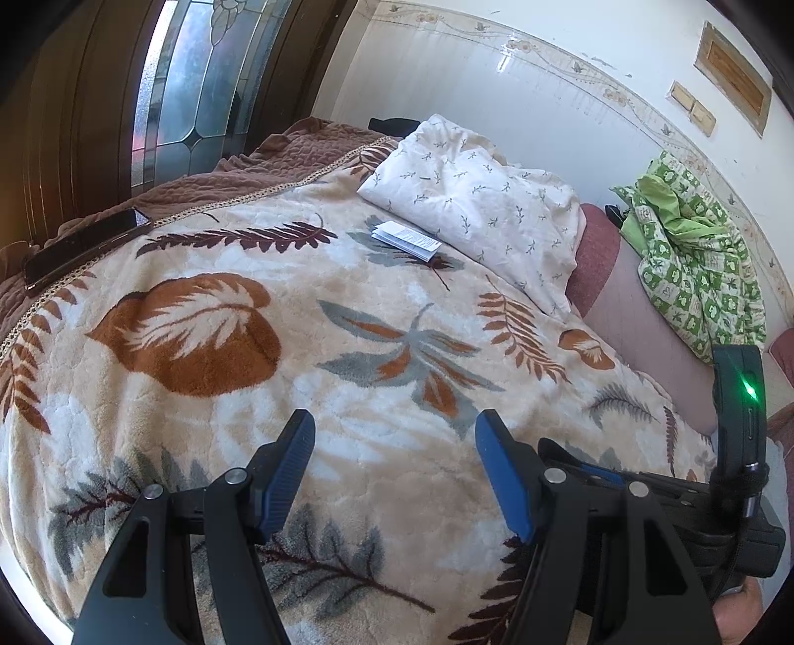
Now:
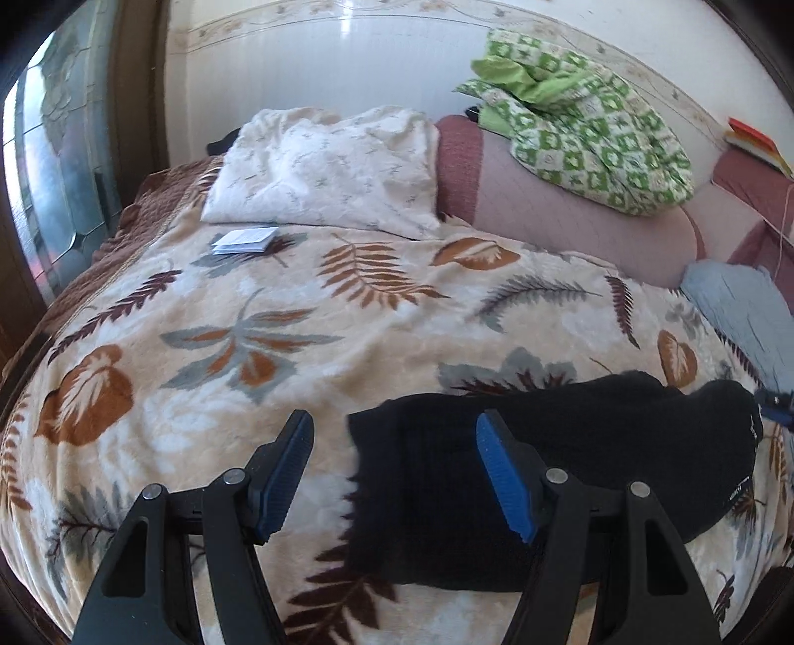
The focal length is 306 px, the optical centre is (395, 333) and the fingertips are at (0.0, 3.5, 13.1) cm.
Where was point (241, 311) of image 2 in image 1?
[415, 320]
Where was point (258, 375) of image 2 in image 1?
[442, 401]
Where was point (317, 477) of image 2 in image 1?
[490, 520]
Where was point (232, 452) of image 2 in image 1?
[438, 484]
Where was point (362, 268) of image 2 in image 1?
[511, 325]
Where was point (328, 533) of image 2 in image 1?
[491, 573]
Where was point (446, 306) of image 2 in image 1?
[570, 391]
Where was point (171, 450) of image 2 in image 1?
[343, 456]
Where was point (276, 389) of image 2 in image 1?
[472, 426]
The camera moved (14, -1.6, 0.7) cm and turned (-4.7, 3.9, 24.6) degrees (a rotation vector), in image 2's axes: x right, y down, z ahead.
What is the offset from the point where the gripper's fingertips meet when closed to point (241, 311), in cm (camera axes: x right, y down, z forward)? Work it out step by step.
In image 1: (415, 320)
Lens distortion: too large to triangulate
Depth ≈ 27.7 cm
Right of the camera ≈ -15.4 cm
Down from the camera ≈ -2.2 cm
Offset = (right, down, depth) − fingertips = (-15.4, -2.2, 27.7) − (0.0, 3.5, 13.1) = (-15.4, -5.7, 14.6) cm
Between the fingers? no
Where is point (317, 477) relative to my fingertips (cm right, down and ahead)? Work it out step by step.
In image 1: (490, 520)
Lens distortion: too large to triangulate
Depth ≈ 17.0 cm
Right of the camera ≈ -4.9 cm
Down from the camera ≈ 8.9 cm
Offset = (right, down, depth) − fingertips = (-4.9, 8.9, 17.0) − (0.0, 3.5, 13.1) = (-4.9, 5.4, 3.9) cm
Between the fingers? no
